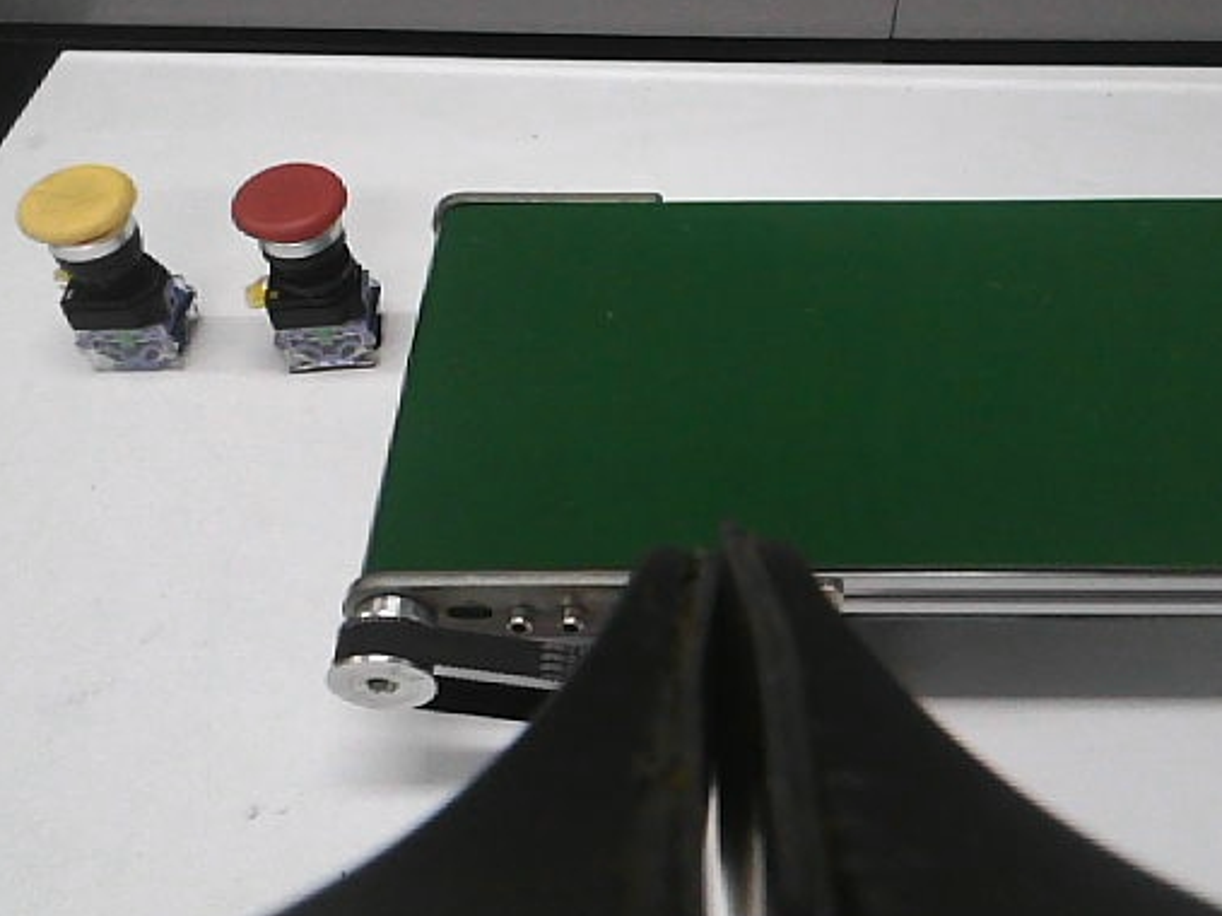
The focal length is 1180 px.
- the red button at pixel (292, 201) width: 3.8 centimeters
